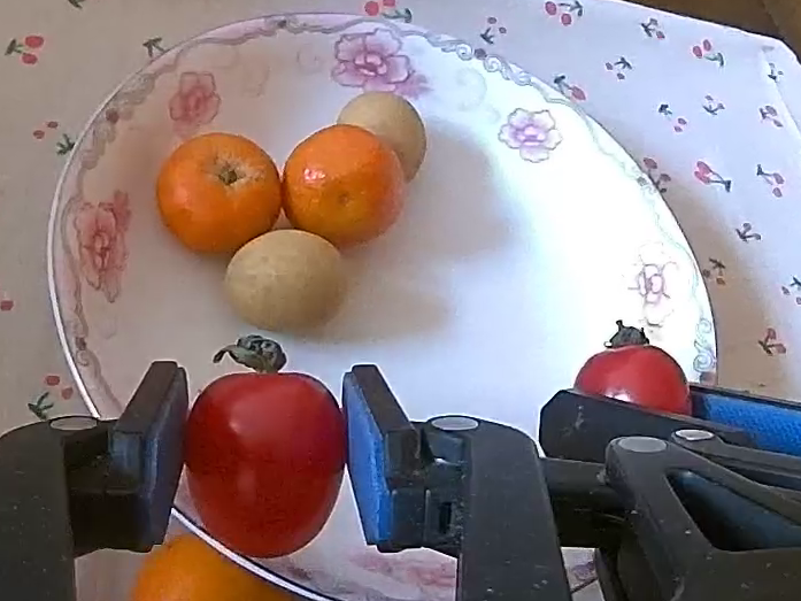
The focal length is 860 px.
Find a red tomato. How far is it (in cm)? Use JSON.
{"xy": [266, 440], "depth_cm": 13.5}
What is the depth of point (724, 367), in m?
0.260
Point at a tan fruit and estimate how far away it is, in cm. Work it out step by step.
Location: (285, 279)
Endpoints: (225, 280), (346, 280)
Apparent size = 346 - 225 = 121 px
Physical size: about 3.1 cm
Distance from the camera = focal length * physical size / apparent size = 860 * 3.1 / 121 = 22.0 cm
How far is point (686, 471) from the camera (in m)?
0.088
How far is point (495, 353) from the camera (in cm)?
23.8
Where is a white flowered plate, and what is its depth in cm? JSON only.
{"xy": [528, 237], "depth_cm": 26.5}
